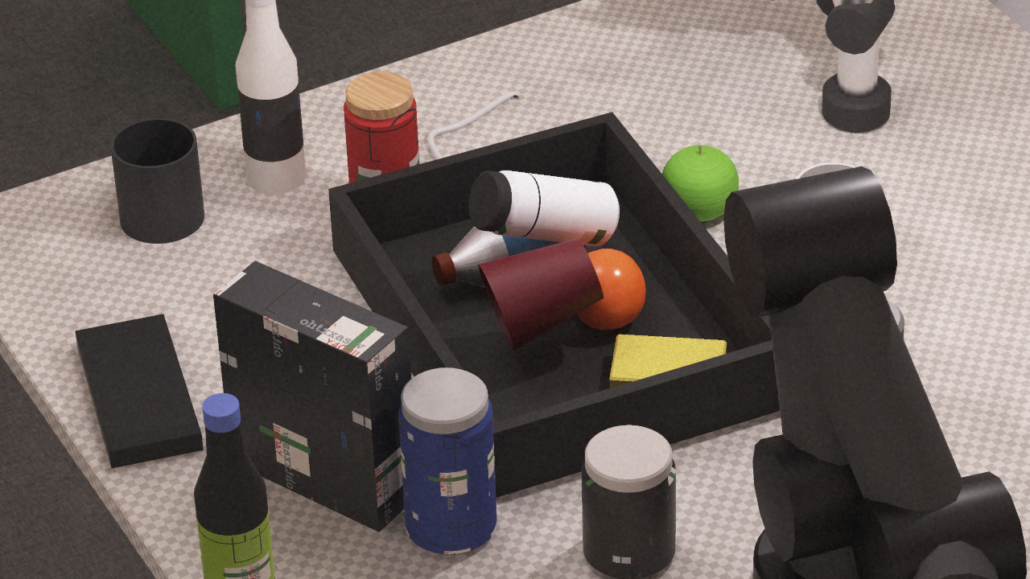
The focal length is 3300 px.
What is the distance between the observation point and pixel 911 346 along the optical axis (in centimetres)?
307.6

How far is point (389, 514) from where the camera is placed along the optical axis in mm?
2897

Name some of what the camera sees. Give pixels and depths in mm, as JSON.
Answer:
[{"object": "cup", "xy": [540, 289], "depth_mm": 2987}]

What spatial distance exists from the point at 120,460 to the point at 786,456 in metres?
0.63

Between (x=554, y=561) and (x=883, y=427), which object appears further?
(x=554, y=561)

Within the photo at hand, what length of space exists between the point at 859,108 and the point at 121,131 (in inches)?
29.13

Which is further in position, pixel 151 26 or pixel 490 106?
pixel 151 26

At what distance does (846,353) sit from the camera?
2.66 metres

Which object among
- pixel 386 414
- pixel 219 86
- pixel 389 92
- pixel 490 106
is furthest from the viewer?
pixel 219 86

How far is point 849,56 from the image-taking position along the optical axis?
330.7cm

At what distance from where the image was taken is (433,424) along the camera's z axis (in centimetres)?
277.4

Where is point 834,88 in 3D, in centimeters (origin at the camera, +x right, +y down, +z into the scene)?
(32.5, -20.4, 334.9)

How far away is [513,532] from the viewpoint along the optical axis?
2888 mm

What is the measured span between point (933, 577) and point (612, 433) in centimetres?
32.8

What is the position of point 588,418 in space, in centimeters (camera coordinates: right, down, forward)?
(6.5, 11.4, 291.5)

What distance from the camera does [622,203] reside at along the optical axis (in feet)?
10.69

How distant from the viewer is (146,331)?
309.1 cm

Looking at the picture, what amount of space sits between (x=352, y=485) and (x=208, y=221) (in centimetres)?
47.6
